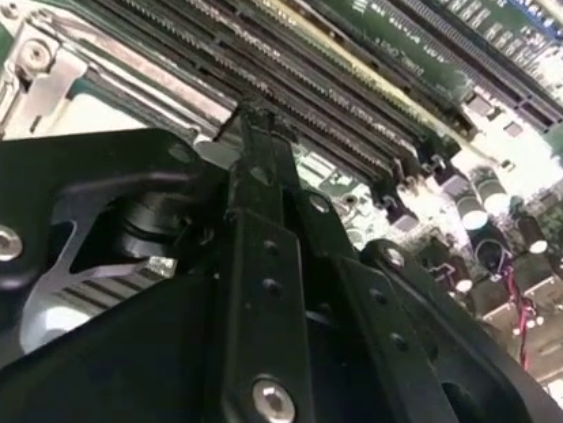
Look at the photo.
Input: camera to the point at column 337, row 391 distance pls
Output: 3 inches
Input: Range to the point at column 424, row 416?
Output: 3 inches
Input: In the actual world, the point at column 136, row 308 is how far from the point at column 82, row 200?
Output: 1 inch
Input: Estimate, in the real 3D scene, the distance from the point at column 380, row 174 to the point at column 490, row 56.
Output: 2 inches
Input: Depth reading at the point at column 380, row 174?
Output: 7 inches
